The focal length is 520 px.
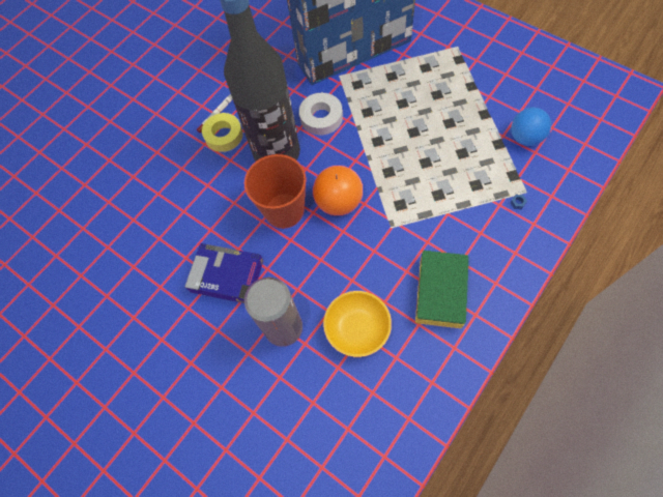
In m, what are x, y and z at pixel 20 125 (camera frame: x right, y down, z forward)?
(-0.527, -0.208, 0.883)

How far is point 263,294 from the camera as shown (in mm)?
594

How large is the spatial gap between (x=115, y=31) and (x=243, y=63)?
479 millimetres

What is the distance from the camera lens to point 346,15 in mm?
782

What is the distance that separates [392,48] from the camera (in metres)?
0.894

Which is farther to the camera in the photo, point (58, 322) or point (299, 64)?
point (299, 64)

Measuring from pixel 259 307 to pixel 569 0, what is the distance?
2026mm

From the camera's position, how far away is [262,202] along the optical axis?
0.769 meters

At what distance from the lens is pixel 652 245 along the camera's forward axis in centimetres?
160.4

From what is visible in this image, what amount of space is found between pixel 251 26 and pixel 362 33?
293mm

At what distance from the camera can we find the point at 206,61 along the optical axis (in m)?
0.914

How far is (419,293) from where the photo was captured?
0.694m

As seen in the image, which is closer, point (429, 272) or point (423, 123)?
point (429, 272)

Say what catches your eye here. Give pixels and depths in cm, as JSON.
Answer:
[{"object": "box", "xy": [223, 272], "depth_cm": 72.5}, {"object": "sponge", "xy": [442, 289], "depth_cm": 69.3}, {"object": "cup", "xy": [277, 189], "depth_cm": 78.3}]

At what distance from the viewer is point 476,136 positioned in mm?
819

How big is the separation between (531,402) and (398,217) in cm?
92.2

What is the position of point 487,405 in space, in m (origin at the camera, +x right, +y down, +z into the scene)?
(0.433, 0.436, 1.450)

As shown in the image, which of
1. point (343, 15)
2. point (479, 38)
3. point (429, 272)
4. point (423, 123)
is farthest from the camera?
point (479, 38)
